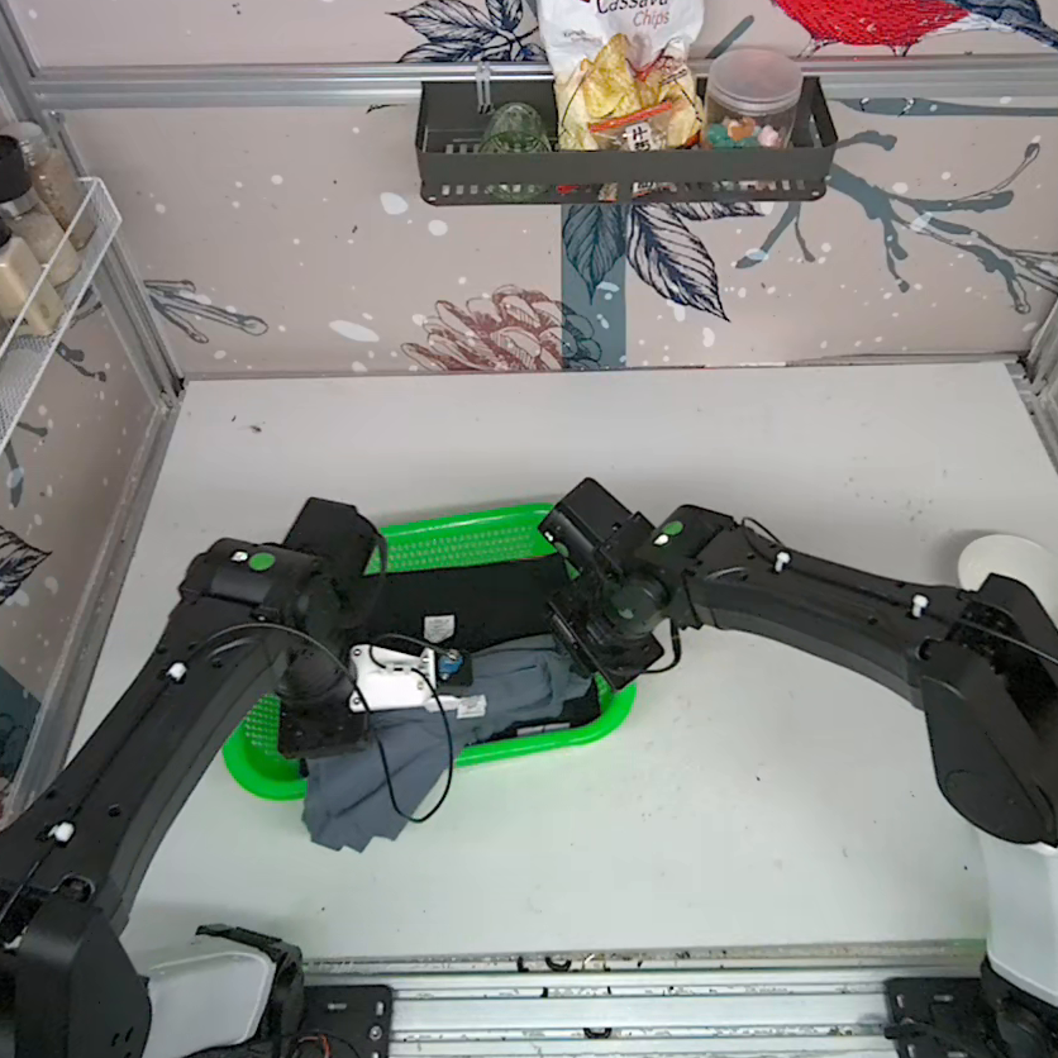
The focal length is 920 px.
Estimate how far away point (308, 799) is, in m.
0.742
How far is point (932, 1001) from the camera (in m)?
0.755
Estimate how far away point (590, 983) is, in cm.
78.3
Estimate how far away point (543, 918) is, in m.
0.813
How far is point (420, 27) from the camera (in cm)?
94.0
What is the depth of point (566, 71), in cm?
85.1
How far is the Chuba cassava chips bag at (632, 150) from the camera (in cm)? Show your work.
Opposite edges: (561, 152), (704, 149)
True size ~ 14.3 cm
Size in pixels = sqrt((704 - 561)**2 + (152 - 149)**2) = 143 px
Depth = focal length * true size / size in pixels = 920 * 14.3 / 143 = 92.0 cm
